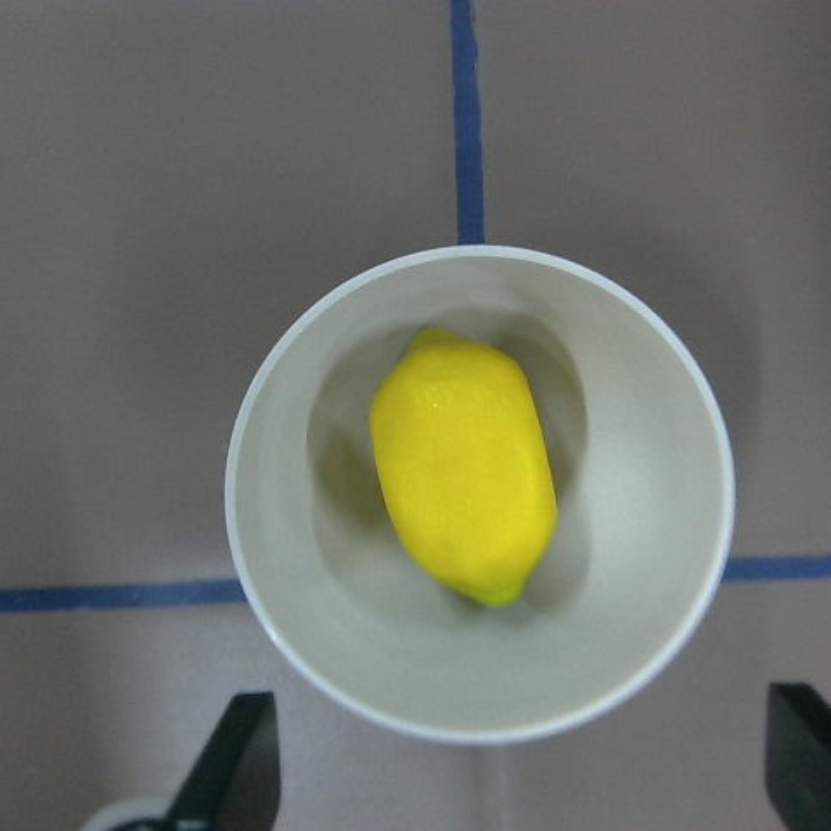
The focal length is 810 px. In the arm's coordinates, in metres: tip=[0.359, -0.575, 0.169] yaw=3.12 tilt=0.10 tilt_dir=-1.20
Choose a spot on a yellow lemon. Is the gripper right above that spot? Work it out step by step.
Yellow lemon: at (459, 449)
Going straight down, the gripper lands at: (506, 575)
Offset right in the image ≈ -0.015 m
Offset up in the image ≈ 0.045 m
Image right, in the arm's axes = (cos(yaw), sin(yaw)) = (cos(3.12), sin(3.12)) = (-1.000, 0.022)
Image up, in the arm's axes = (-sin(yaw), cos(yaw)) = (-0.022, -1.000)
Move = offset right × image right + offset up × image up = -0.015 × (-1.000, 0.022) + 0.045 × (-0.022, -1.000) = (0.014, -0.045) m
New position = tip + move = (0.359, -0.575) + (0.014, -0.045) = (0.373, -0.620) m
Length of the move = √(0.014² + (-0.045)²) = 0.047 m
Lined up (within 0.02 m)? 0.047 ≥ 0.02, so no
